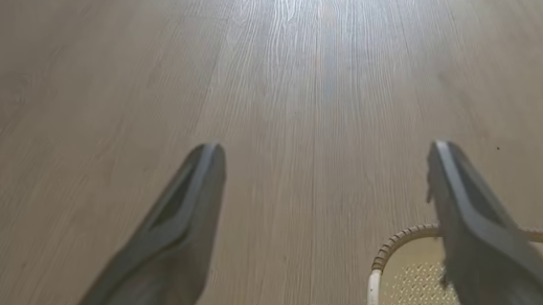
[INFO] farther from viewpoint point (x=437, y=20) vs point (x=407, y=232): point (x=437, y=20)
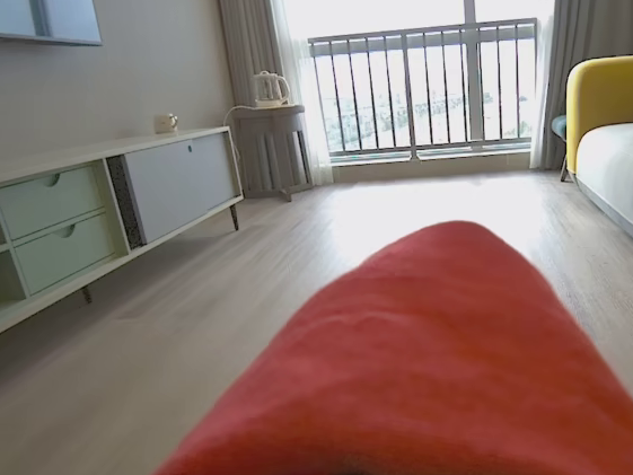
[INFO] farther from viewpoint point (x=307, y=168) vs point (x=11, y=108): point (x=307, y=168)
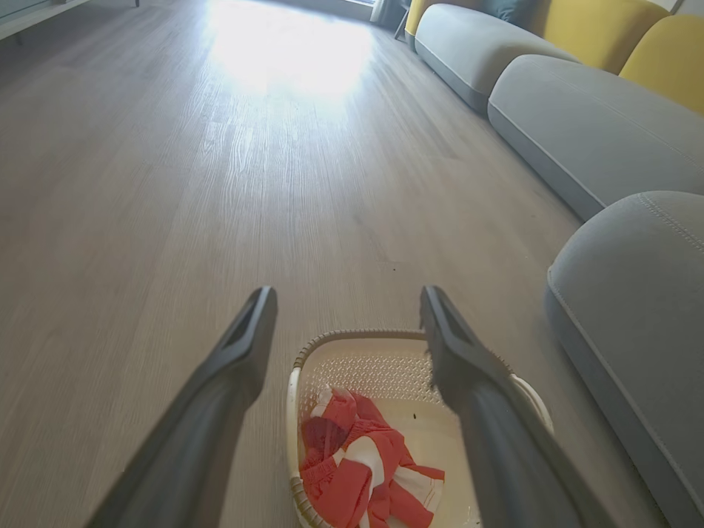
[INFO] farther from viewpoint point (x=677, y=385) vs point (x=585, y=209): point (x=585, y=209)
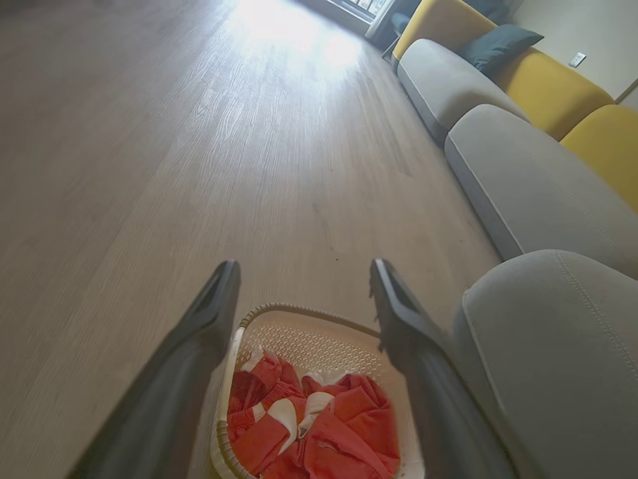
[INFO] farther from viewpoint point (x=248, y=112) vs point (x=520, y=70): point (x=520, y=70)
